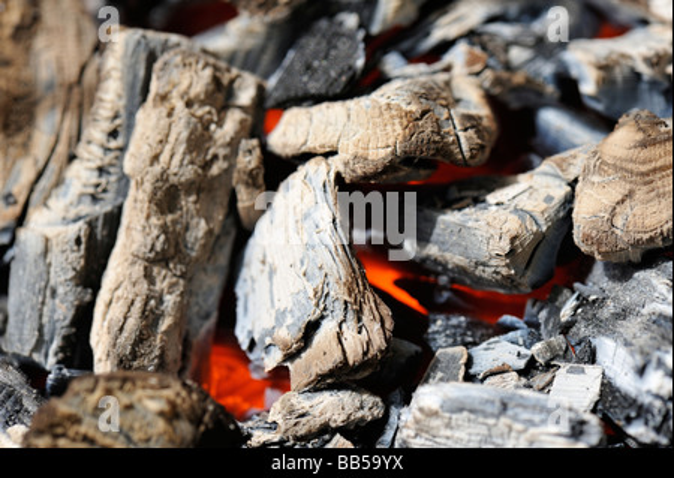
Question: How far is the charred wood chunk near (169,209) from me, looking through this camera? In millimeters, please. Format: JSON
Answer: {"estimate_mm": 252}

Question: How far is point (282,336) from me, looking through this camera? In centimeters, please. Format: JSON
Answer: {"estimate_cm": 23.4}

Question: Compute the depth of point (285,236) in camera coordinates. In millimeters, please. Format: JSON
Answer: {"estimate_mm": 244}

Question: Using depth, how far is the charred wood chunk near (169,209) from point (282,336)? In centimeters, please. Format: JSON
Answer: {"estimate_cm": 5.0}

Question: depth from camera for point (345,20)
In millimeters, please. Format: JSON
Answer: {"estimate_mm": 280}

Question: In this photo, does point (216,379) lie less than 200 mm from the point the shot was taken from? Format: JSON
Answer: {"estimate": false}

